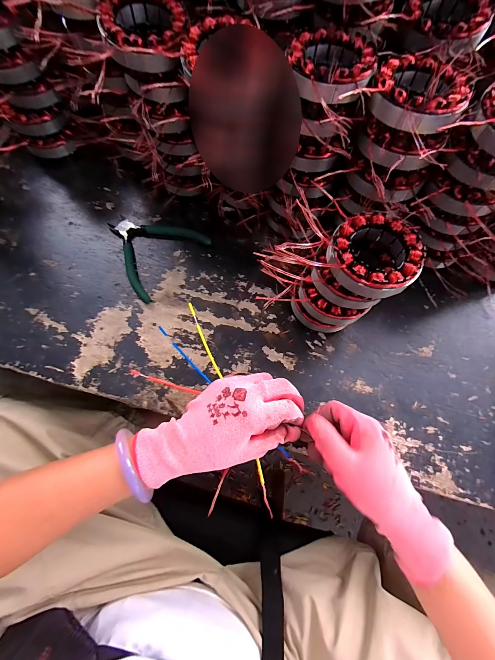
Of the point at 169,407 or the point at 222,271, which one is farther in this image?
the point at 222,271

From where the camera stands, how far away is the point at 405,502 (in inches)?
8.49

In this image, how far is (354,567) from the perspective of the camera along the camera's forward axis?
39.1cm

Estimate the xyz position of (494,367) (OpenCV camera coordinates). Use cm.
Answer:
(32.0, 4.8, 35.0)

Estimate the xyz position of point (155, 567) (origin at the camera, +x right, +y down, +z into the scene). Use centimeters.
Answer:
(-11.8, 30.4, 34.7)

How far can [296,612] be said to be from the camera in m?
0.347

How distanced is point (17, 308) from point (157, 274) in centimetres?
18.3

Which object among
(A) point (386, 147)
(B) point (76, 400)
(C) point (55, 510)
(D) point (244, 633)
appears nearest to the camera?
(C) point (55, 510)

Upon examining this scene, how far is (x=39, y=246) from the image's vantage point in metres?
0.393

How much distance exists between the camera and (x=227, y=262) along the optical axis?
1.299ft

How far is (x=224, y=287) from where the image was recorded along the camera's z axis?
38.2cm

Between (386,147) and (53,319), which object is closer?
(386,147)

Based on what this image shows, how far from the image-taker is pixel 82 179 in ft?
1.415

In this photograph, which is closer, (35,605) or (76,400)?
(35,605)

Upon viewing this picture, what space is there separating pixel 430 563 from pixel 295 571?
0.269 m

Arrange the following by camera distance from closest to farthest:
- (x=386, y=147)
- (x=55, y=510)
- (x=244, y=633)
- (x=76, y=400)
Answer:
(x=55, y=510), (x=386, y=147), (x=244, y=633), (x=76, y=400)

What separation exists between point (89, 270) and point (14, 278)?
3.82 inches

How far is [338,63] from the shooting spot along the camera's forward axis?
11.12 inches

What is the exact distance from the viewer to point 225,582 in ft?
1.130

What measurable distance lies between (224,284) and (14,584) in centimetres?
40.7

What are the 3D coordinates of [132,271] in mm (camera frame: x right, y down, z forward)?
(-161, -82, 378)

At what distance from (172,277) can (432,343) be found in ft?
1.204

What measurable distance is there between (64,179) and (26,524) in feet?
1.533
